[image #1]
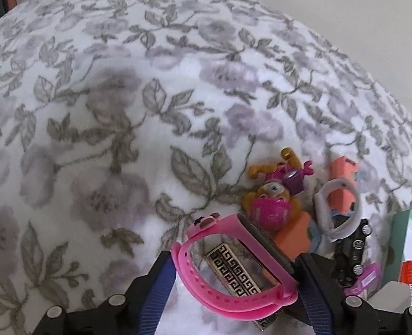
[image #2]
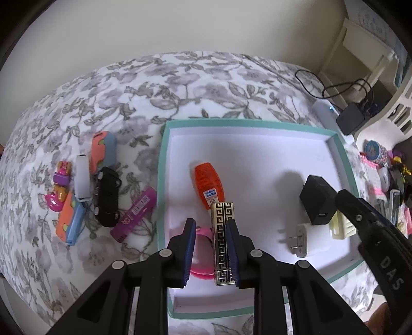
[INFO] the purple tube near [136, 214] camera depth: 17 centimetres.
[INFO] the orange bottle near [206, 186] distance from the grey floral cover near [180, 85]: 21 centimetres.
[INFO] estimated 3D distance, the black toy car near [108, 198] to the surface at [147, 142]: 10 centimetres.
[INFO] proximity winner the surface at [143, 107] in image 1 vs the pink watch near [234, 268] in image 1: The pink watch near [234, 268] in image 1.
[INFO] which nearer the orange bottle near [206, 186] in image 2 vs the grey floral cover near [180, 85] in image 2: The orange bottle.
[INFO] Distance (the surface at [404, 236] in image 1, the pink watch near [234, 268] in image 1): 22 centimetres.
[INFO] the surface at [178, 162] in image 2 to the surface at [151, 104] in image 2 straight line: 13 centimetres.
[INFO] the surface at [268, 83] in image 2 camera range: 28 centimetres.
